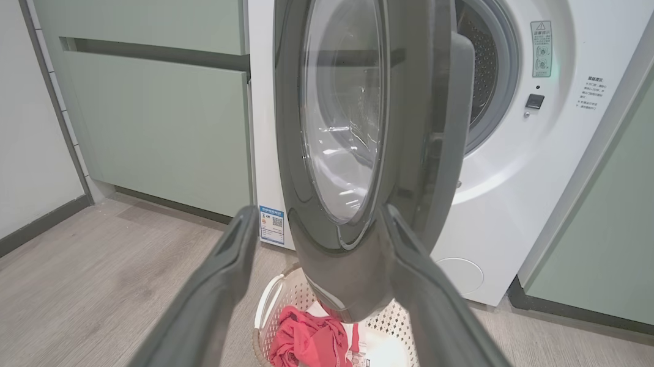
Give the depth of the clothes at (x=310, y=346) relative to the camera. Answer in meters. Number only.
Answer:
0.470
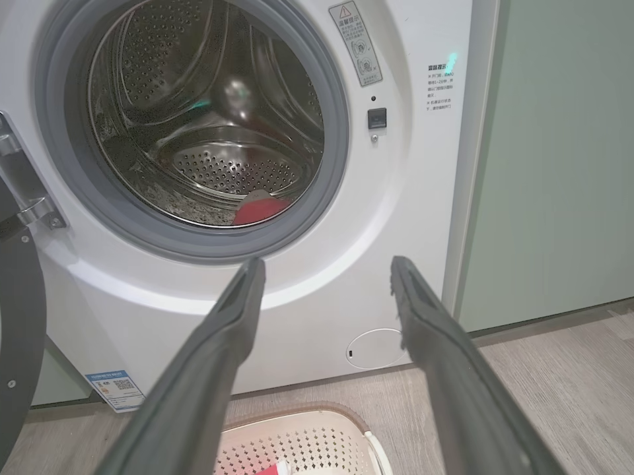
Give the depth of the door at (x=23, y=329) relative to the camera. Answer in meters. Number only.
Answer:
0.358
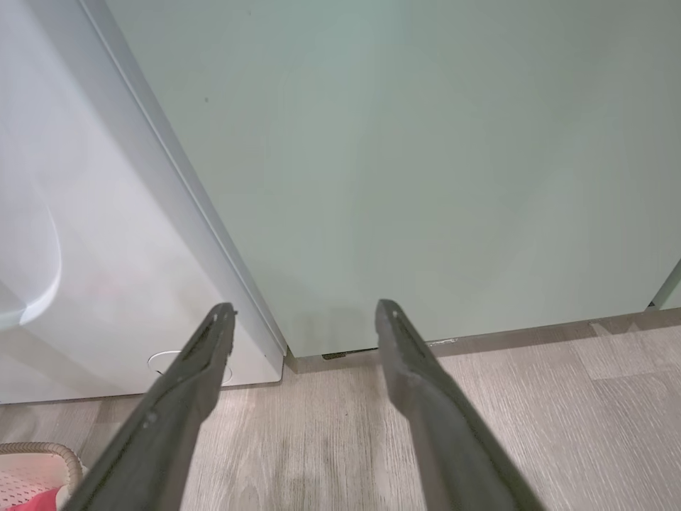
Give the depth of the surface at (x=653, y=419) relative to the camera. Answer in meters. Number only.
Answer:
0.410
